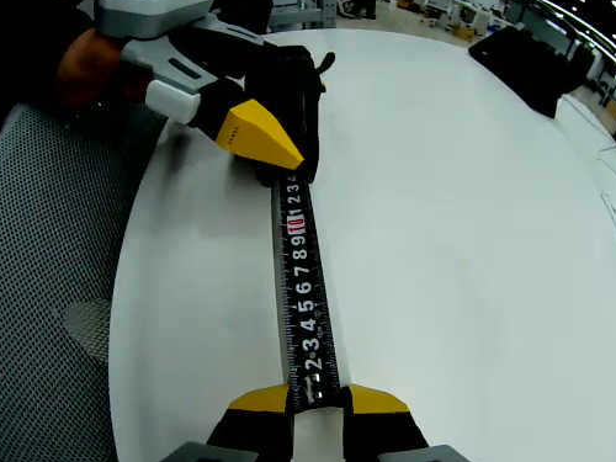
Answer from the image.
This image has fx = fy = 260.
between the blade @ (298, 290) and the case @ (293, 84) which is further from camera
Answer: case
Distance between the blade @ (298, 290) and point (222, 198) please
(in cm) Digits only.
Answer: 9.9
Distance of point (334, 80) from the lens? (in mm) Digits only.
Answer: 267
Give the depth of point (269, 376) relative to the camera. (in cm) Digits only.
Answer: 12.2
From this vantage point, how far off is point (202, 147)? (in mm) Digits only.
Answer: 217
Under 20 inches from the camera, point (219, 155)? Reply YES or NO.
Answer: YES
